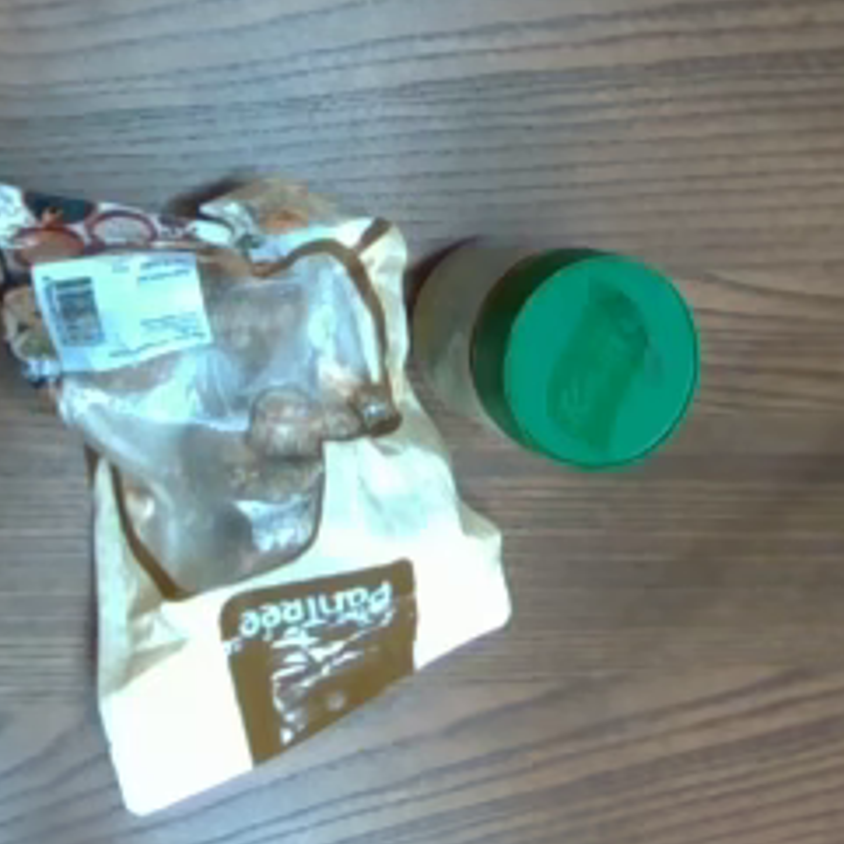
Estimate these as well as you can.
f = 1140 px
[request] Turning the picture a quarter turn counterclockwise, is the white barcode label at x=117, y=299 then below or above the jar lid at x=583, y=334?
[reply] Below
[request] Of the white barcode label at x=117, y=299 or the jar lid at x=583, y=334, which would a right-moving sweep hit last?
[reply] The jar lid
